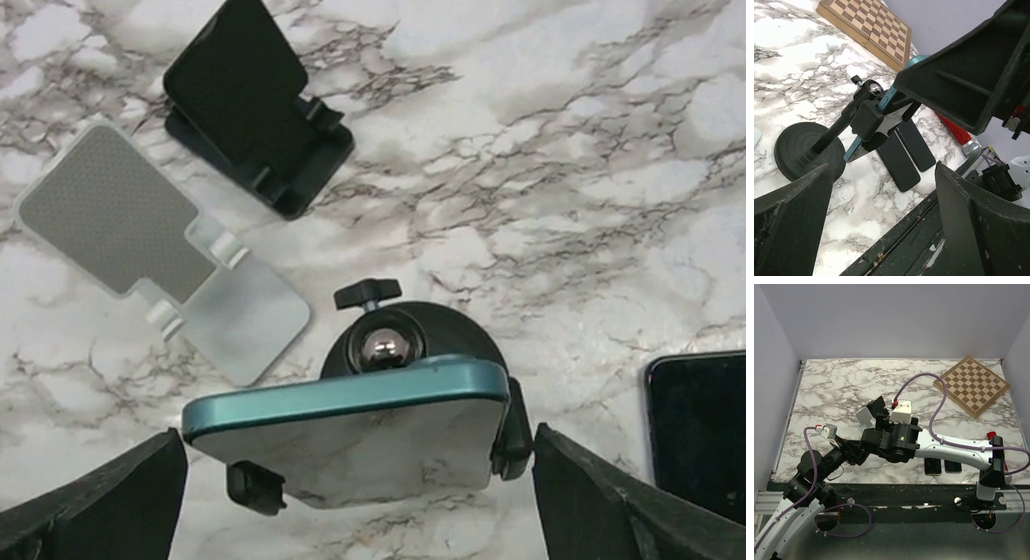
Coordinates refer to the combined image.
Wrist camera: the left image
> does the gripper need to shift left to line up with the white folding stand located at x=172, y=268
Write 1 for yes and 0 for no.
1
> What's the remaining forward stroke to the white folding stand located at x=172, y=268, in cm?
about 17.2cm
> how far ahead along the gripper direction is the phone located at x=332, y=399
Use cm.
about 0.7cm
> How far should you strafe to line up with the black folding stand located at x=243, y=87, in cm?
left by 6.7cm
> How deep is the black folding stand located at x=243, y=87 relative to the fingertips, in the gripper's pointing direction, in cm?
about 24.8cm
